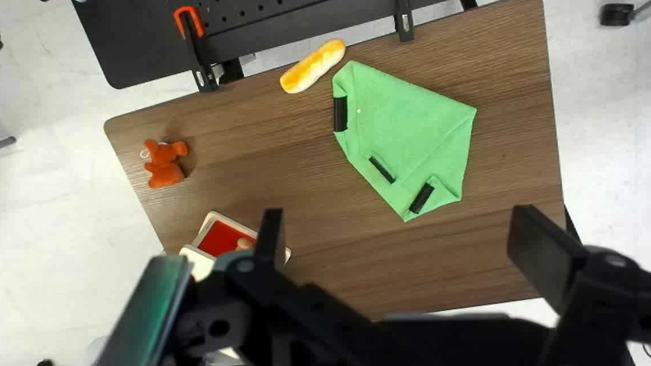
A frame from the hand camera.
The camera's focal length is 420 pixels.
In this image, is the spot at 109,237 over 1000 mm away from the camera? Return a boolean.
true
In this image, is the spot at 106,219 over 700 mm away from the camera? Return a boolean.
true
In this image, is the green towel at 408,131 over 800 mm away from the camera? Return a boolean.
false
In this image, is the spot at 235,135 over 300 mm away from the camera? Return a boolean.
true
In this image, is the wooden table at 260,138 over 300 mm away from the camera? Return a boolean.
true
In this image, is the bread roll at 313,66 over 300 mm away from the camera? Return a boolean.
true
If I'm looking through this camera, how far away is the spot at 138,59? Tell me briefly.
598 mm from the camera.
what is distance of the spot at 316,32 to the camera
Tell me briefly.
About 546 mm.
